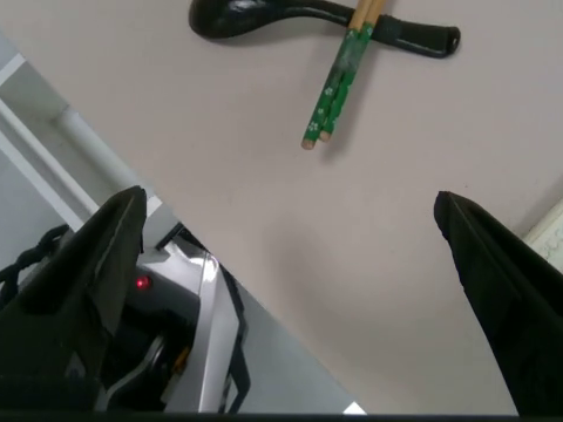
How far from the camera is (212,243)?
0.829 feet

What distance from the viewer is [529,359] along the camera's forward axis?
0.08 metres

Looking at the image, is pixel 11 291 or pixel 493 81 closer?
pixel 493 81

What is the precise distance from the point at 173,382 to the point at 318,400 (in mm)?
367

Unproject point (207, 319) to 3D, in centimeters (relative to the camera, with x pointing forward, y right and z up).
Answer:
(80.8, -15.8, -23.1)

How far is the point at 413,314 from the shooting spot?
0.25m

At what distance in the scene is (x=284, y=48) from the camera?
277mm

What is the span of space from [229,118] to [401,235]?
0.14 metres

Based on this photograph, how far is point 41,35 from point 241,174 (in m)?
0.18

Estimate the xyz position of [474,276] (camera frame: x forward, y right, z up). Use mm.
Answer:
(104, 51, -17)

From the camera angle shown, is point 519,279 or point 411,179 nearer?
point 519,279

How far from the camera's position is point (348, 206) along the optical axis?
10.32 inches

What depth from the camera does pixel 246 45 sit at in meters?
0.28

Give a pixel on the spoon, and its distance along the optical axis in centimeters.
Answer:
(242,18), 25.4 centimeters

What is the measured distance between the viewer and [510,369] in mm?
91

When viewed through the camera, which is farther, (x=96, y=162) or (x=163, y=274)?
(x=163, y=274)

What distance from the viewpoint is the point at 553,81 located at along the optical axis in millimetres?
281

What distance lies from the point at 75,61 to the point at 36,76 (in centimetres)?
39.9
